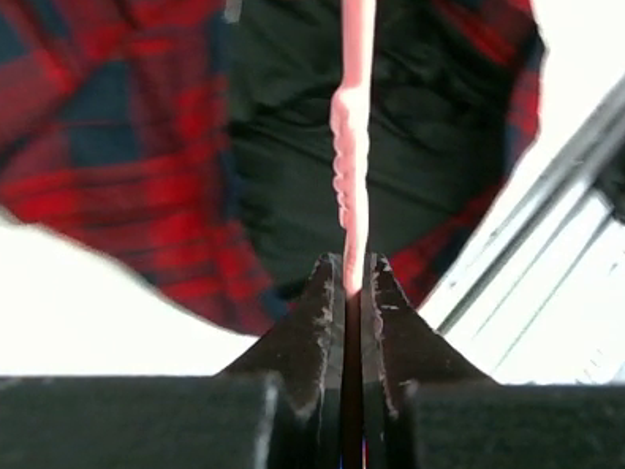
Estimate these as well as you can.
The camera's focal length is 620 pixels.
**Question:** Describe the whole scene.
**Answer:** Dark gripper jaws reach in from the bottom of the photo, with a long, thin pink object that has a bumpy section running up from between them. Behind it is a blurry piece of red and dark blue plaid fabric with a dark area in the middle. The fabric lies against a bright white background, and there are pale and grey slanted strips on the right.

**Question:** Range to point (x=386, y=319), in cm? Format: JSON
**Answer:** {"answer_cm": 10.0}

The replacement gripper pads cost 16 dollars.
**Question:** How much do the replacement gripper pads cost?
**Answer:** 16 dollars

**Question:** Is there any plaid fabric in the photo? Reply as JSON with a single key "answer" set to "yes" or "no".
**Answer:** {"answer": "yes"}

